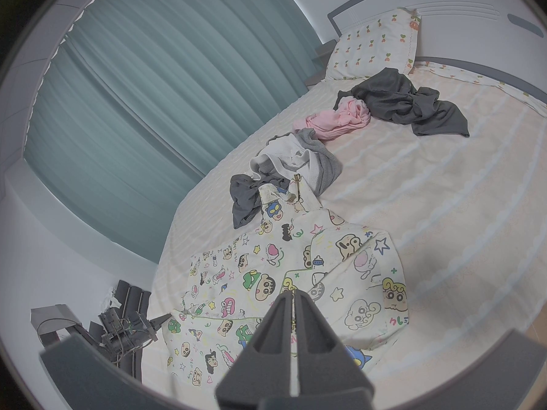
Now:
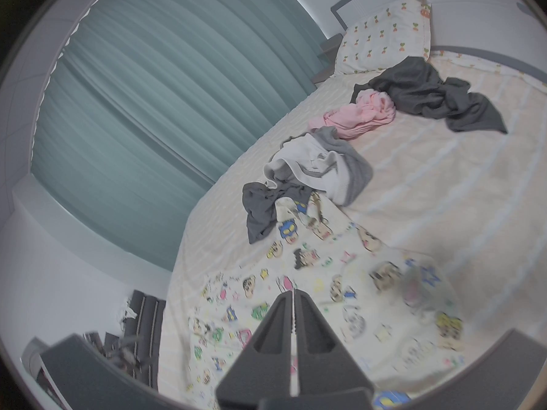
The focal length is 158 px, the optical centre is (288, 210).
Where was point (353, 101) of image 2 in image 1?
[335, 106]
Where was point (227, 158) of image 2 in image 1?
[218, 153]
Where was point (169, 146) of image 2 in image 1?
[162, 137]
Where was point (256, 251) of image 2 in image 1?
[239, 234]
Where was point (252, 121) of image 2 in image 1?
[244, 119]
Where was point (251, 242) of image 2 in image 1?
[235, 227]
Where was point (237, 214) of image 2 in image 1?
[224, 204]
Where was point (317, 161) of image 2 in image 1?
[295, 158]
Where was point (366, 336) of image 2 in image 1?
[323, 298]
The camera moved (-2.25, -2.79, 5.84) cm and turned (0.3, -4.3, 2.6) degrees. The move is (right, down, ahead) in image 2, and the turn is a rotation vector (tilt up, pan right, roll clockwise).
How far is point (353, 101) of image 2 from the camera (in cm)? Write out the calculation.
Match in image 1: (335, 106)
Lens distortion: too large to triangulate
Depth ≈ 49.4 cm
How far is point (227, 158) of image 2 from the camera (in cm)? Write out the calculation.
Match in image 1: (218, 153)
Lens distortion: too large to triangulate
Depth ≈ 134.6 cm
